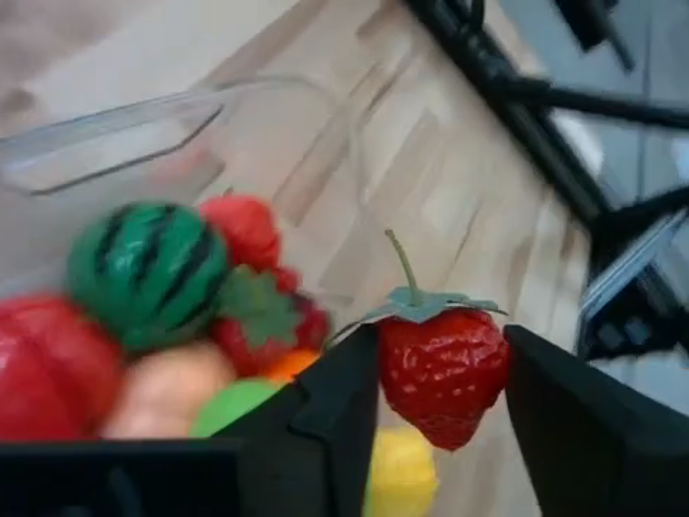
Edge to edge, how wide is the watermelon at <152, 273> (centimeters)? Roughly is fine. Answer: Approximately 6 cm
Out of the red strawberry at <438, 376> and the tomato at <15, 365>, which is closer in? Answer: The red strawberry
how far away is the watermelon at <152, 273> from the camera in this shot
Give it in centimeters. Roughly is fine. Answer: Approximately 17 cm
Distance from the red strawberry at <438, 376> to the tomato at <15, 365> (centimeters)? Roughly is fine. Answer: Approximately 14 cm
